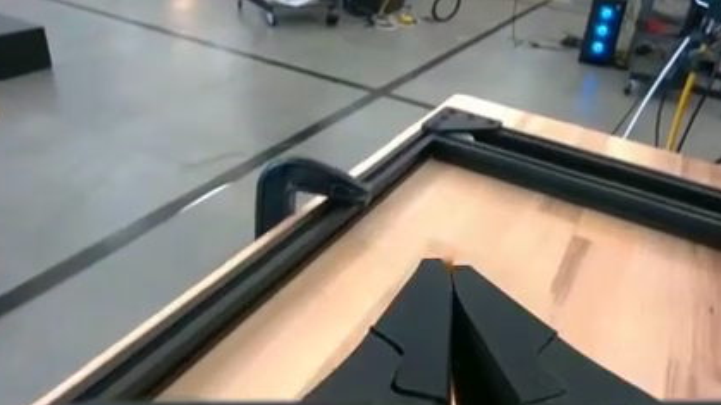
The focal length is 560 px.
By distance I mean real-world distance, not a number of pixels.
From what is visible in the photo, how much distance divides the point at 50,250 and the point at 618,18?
137.83 inches

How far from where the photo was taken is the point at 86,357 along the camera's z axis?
1383mm

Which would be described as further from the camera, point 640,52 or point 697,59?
point 640,52

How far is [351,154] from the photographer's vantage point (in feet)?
7.772

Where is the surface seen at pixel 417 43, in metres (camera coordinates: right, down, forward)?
(0.394, -1.085, 3.776)

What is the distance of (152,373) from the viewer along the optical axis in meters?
0.261

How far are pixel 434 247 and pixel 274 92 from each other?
8.543 feet

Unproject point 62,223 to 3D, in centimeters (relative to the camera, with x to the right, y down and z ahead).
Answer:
(-94.7, 6.5, 183.6)

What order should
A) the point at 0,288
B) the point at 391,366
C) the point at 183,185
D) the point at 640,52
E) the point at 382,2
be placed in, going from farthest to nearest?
1. the point at 382,2
2. the point at 640,52
3. the point at 183,185
4. the point at 0,288
5. the point at 391,366

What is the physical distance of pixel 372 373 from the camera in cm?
6.5

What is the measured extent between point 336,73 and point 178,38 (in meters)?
1.048

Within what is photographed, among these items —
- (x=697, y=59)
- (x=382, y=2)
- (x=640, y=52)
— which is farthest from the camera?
(x=382, y=2)

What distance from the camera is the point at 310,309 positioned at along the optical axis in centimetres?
32.2

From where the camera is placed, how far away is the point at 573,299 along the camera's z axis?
13.66 inches

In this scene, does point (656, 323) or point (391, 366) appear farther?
point (656, 323)

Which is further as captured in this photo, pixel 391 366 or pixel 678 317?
pixel 678 317

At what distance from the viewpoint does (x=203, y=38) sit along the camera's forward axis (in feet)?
11.438

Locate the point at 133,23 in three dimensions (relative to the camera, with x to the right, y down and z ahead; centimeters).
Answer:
(-144.6, -114.7, 362.0)

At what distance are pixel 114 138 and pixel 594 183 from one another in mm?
2244

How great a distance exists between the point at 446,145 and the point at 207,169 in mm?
1806

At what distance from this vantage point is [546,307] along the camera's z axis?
337 mm

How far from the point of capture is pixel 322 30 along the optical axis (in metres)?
3.855

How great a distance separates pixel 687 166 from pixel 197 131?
85.98 inches
